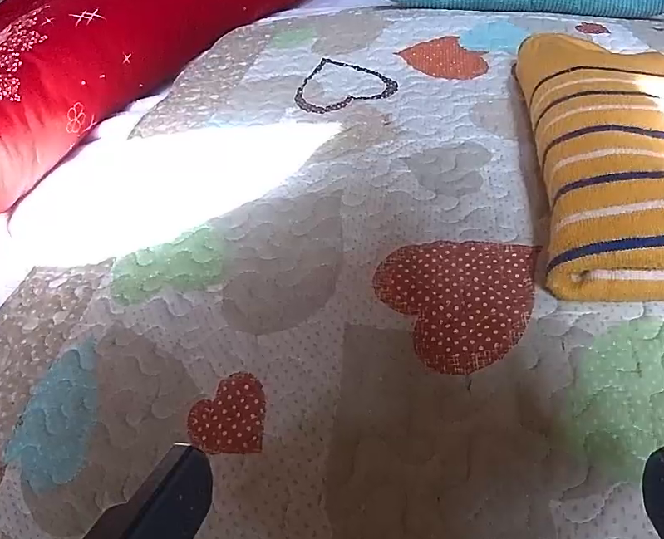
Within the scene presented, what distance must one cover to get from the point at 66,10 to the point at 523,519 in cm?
65.3

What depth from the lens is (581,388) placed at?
0.644 feet

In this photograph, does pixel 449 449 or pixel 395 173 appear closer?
pixel 449 449

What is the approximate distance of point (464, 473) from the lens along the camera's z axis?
0.182m

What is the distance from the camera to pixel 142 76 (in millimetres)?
581

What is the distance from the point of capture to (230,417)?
0.225 metres

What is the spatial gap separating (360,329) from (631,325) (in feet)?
0.444

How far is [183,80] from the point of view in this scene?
59.2cm

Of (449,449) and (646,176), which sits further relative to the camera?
(646,176)

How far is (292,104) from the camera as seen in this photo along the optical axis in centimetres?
49.0

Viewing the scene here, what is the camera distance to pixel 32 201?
46.5cm

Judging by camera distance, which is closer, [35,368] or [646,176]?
[646,176]

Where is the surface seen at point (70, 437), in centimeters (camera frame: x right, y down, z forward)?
(-13.7, 8.1, 22.7)

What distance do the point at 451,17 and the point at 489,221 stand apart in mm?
421

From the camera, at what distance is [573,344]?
214mm

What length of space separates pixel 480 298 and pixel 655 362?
0.306ft

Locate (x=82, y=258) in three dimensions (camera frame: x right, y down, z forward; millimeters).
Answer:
(-191, -10, 357)

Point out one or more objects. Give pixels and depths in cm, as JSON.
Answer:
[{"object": "heart-patterned quilt", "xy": [284, 341], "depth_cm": 25.6}]
